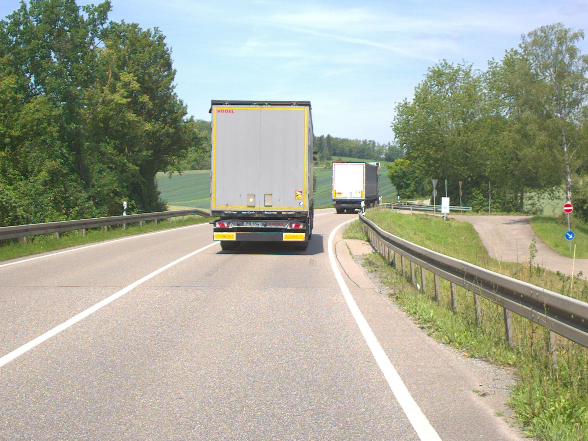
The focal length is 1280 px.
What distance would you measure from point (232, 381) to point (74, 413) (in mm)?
1774

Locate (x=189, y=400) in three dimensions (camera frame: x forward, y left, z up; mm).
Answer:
(9667, 795, -1358)

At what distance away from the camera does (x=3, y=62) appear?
48660 mm

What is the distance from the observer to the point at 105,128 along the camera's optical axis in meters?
65.7

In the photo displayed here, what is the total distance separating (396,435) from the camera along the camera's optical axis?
8.30m

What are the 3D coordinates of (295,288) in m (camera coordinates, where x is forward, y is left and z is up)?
(21.11, -0.02, -1.12)

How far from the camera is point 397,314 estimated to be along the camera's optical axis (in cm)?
1695

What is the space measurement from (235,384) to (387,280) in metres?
13.7

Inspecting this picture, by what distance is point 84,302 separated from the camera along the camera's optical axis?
18231 millimetres

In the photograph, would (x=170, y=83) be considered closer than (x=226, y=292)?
No

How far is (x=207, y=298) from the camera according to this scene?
19.1m

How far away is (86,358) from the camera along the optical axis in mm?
12048

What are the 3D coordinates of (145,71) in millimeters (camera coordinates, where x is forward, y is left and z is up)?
(66808, 7771, 7767)

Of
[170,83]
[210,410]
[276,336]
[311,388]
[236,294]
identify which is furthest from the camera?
[170,83]

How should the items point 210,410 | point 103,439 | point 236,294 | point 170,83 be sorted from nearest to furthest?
point 103,439, point 210,410, point 236,294, point 170,83

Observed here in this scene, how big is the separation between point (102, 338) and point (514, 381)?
497 cm

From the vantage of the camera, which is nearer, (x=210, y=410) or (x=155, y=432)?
(x=155, y=432)

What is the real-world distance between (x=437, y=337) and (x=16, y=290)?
8674 millimetres

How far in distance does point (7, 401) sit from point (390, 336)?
5653 millimetres

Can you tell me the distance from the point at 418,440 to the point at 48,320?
8449 millimetres

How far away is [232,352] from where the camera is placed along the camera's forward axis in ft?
41.1

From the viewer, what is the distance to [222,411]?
9169 millimetres

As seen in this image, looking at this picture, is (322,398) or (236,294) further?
(236,294)
